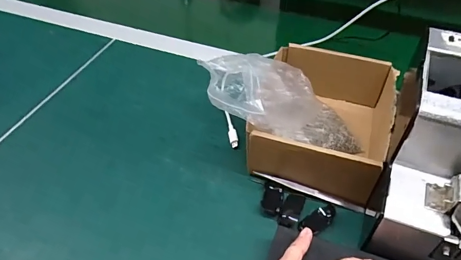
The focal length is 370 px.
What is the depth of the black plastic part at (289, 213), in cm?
38.2
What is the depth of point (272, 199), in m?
0.39
